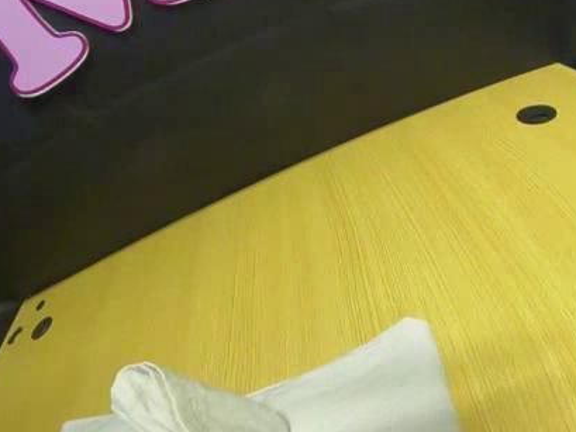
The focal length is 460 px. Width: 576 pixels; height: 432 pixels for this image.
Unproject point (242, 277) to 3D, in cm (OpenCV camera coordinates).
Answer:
(-5.6, 8.7, 55.2)

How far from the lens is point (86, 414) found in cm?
46.8

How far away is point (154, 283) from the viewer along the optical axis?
641mm

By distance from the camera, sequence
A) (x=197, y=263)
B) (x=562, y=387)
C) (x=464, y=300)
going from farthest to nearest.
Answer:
(x=197, y=263)
(x=464, y=300)
(x=562, y=387)

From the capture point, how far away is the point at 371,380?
303 millimetres

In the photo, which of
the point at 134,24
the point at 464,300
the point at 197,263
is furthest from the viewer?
the point at 197,263

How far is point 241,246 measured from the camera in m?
0.607

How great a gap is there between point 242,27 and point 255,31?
0.059 feet

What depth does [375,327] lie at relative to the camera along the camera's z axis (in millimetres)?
393

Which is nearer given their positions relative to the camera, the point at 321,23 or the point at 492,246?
the point at 492,246

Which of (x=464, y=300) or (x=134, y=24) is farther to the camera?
(x=134, y=24)

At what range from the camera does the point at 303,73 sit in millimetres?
604

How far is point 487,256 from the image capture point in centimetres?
39.5

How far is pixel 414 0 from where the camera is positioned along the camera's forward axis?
538mm

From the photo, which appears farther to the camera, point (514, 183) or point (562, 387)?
point (514, 183)

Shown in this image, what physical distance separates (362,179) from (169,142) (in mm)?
282

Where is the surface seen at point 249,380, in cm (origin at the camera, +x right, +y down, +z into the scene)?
(-3.6, 17.9, 40.5)

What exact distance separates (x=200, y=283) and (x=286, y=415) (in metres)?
0.299

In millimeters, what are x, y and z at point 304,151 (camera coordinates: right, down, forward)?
(27, -116, 700)

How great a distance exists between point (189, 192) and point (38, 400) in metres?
0.443

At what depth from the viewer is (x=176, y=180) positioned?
689 mm

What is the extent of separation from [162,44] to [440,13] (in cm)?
37.8

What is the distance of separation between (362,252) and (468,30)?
0.413 metres
